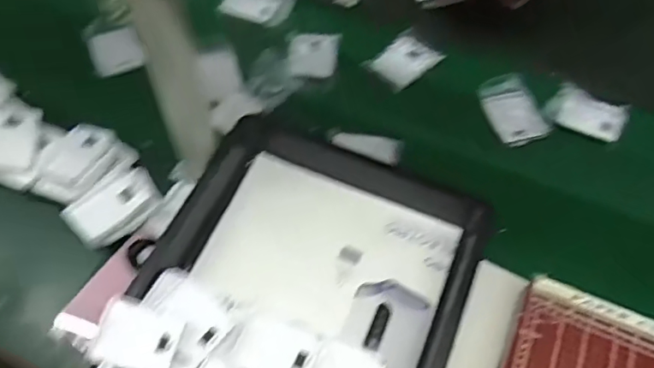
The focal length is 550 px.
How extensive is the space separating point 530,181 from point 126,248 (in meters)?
0.637

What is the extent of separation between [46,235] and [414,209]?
646mm

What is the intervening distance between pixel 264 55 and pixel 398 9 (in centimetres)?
26.3

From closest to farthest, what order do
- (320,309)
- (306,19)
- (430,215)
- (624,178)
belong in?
(320,309)
(430,215)
(624,178)
(306,19)

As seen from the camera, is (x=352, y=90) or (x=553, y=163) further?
(x=352, y=90)

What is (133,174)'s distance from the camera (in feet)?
2.494

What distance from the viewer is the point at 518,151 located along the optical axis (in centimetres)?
90.9

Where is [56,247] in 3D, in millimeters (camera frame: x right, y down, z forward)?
(-481, 114, 986)

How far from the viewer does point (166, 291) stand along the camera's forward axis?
65.2 centimetres

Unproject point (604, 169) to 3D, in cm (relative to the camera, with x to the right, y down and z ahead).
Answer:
(44.2, -2.4, 88.1)

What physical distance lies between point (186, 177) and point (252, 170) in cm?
9.6

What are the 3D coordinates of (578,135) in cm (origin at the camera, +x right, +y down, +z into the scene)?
(39.9, -7.7, 88.0)

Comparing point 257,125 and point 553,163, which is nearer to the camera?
point 257,125

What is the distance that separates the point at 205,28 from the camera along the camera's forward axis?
42.21 inches

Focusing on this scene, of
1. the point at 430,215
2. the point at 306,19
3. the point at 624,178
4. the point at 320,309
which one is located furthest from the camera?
the point at 306,19

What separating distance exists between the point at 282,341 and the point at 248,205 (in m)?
0.211

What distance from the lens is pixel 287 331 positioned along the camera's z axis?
25.16 inches

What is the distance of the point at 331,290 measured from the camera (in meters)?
0.706

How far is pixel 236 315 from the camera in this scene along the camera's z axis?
649 mm

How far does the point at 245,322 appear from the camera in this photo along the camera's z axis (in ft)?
2.109

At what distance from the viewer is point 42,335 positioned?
3.247 ft

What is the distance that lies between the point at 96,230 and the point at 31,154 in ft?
0.548

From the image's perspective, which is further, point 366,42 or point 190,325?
point 366,42
